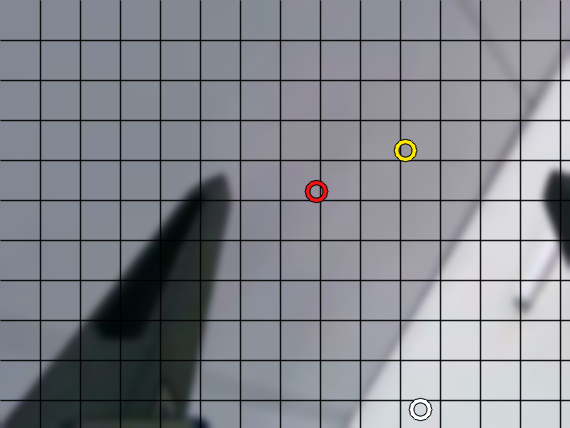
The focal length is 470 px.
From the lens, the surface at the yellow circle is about 17.4in away.
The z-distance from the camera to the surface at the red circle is 15.9in.
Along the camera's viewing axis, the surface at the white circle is 18.2in out.
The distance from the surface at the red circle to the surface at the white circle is 9.9in.
